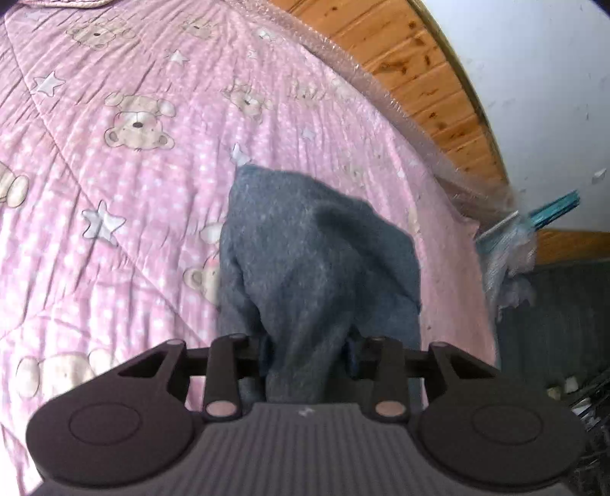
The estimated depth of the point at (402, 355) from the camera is 3.5 inches.
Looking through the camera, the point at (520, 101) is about 18.7 inches away.
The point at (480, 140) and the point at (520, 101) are 6.8 inches apart.
